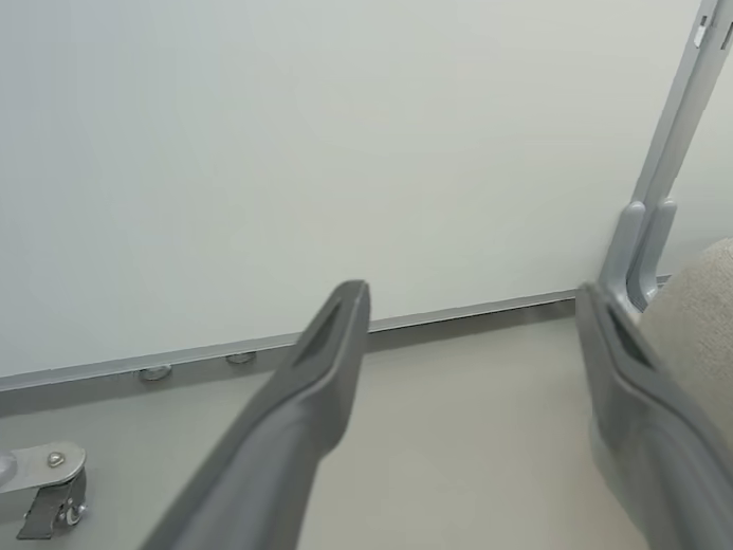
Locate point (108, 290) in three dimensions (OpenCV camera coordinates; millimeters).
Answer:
(-265, 16, 581)

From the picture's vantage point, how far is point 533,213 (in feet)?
2.223

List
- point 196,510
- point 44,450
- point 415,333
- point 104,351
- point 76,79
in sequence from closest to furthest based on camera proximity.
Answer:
point 196,510, point 76,79, point 44,450, point 104,351, point 415,333

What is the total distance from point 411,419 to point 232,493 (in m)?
0.629

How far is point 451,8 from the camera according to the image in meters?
0.500

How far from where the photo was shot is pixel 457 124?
1.881 ft

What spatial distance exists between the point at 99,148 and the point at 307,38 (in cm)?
21.0

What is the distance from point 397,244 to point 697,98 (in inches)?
18.38

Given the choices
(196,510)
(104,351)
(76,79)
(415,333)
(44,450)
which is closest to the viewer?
(196,510)

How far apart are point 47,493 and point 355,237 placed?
0.394 m

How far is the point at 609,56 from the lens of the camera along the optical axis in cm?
57.3

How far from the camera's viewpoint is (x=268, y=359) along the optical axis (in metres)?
0.755

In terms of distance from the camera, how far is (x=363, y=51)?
1.651 feet

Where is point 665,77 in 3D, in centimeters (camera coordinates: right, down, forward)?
(38.8, -26.0, 60.9)

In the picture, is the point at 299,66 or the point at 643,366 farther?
the point at 299,66

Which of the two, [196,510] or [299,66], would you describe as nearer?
[196,510]

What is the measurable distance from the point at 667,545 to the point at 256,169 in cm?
52.8

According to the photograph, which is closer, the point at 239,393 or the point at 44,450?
the point at 44,450

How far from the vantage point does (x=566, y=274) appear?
0.764 metres

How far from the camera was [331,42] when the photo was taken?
0.493 metres

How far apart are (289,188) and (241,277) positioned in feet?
0.398

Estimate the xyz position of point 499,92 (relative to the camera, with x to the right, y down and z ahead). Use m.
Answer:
(0.151, -0.208, 0.564)

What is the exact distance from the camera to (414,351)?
77.4 cm
